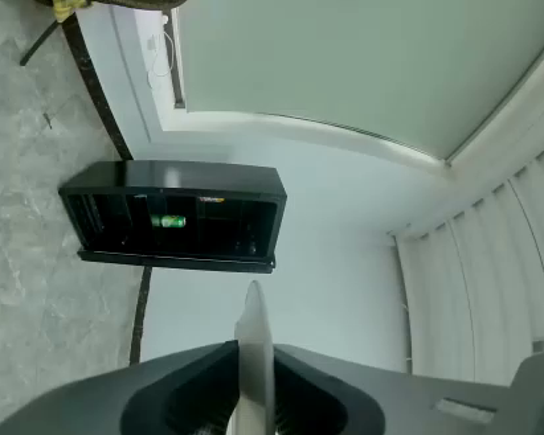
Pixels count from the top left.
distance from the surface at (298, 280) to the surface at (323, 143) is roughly 119.0 cm
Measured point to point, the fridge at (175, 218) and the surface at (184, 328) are 105.6 cm apart.
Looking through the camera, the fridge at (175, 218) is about 94.6 cm away.
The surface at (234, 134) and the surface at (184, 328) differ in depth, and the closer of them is the surface at (234, 134).
